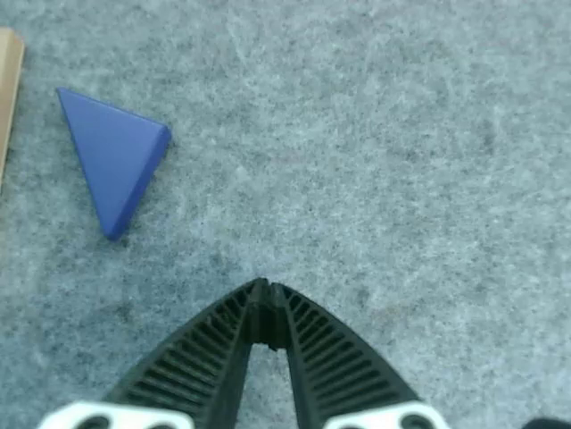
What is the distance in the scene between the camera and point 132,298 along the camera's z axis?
0.474 feet

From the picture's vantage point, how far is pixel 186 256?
0.483ft

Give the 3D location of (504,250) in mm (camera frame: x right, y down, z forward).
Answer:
(75, 13, 145)

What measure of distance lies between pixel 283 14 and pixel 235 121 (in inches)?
2.05

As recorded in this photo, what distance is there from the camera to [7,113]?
0.522ft

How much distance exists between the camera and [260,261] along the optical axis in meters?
0.15

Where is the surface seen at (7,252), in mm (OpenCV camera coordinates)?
(-108, 14, 151)

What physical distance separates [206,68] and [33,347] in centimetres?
12.3

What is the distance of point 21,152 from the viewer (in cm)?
16.0

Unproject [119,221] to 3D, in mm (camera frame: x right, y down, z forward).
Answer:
(-63, 2, 143)

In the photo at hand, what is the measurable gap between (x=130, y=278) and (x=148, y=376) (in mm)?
68

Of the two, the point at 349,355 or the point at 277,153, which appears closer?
the point at 349,355

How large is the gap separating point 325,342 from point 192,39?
0.447ft

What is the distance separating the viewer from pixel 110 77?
0.17 meters

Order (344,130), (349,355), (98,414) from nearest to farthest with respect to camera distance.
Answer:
(98,414)
(349,355)
(344,130)

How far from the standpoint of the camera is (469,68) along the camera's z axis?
0.531ft

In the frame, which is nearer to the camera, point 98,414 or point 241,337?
point 98,414

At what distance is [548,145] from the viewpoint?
153 mm

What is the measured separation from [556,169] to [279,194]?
4.09 inches

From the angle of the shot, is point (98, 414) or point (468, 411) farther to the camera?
point (468, 411)

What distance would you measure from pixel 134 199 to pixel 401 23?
128 millimetres

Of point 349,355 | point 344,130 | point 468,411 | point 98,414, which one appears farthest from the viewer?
point 344,130

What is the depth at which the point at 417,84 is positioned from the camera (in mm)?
161
